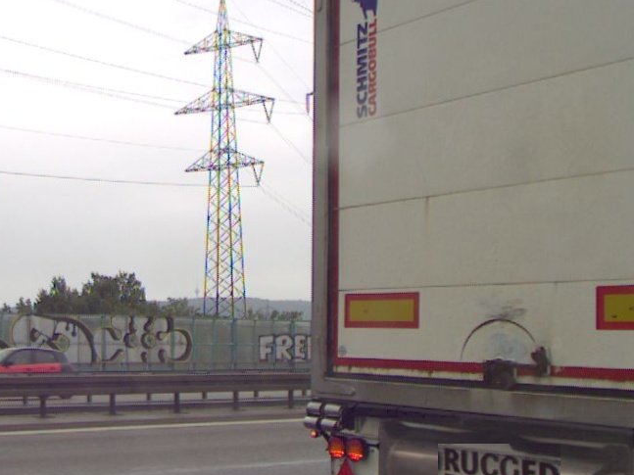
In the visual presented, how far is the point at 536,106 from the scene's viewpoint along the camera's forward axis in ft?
12.4

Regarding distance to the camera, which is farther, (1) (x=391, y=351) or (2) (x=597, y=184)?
(1) (x=391, y=351)

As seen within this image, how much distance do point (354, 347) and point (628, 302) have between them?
3.42 feet

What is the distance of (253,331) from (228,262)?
0.37 m

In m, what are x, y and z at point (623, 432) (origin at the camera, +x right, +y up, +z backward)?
(1.00, -0.64, -3.56)

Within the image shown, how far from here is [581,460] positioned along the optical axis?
3765 mm

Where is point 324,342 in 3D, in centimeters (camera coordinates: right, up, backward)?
(2, -43, -419)

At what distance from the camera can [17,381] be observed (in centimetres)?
1439

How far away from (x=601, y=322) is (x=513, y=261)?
351 mm

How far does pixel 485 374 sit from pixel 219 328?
58.4 inches

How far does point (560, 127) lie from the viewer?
12.2 ft

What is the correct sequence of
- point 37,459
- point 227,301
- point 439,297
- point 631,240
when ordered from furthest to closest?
point 37,459, point 227,301, point 439,297, point 631,240

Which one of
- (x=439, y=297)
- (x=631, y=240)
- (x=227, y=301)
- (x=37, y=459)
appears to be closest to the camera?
(x=631, y=240)

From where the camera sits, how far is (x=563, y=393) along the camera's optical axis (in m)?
3.69

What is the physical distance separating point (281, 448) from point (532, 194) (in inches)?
60.8

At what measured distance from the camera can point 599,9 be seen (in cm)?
367

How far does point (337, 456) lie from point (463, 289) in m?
0.88

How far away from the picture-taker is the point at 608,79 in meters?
3.70

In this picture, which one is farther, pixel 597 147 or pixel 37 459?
pixel 37 459

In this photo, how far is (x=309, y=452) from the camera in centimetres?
431

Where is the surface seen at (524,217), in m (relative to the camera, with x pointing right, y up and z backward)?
(0.71, 0.06, -3.79)

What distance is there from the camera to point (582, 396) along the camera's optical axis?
3.75 metres
